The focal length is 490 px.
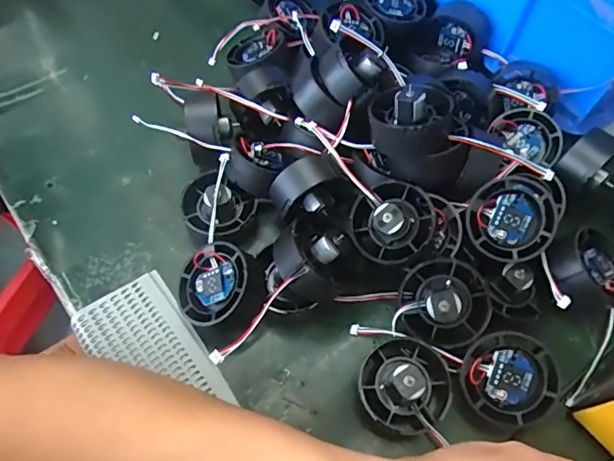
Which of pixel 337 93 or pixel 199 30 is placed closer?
pixel 337 93

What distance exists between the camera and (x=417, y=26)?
16.23 inches

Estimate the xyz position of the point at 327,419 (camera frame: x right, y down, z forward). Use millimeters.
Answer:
(12, 113, 296)

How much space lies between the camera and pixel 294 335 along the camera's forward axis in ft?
1.05

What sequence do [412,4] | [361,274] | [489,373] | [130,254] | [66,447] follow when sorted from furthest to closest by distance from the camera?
1. [412,4]
2. [130,254]
3. [361,274]
4. [489,373]
5. [66,447]

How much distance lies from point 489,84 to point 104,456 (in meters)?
0.35

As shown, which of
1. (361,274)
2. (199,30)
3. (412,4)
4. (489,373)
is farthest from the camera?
(199,30)

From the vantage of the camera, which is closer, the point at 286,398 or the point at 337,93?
the point at 286,398

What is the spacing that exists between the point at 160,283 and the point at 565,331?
27.4 cm

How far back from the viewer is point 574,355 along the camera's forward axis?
31.7 cm

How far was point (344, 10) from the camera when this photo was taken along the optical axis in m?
0.39

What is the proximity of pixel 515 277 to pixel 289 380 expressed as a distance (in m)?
0.16

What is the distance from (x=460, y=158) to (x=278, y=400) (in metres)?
0.20

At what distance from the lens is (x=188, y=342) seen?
1.029 ft

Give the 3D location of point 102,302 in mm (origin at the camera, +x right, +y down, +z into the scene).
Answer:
(-136, 48, 328)

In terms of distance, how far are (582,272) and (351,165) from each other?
16.2cm

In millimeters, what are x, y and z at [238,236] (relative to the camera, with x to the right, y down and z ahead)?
(-47, 4, 342)

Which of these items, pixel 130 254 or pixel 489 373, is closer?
pixel 489 373

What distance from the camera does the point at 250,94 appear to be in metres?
0.36

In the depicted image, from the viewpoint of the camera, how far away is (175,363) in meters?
0.31

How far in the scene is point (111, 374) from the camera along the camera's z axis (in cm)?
25.6

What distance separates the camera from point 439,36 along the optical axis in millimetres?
422

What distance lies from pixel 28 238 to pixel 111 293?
80 mm
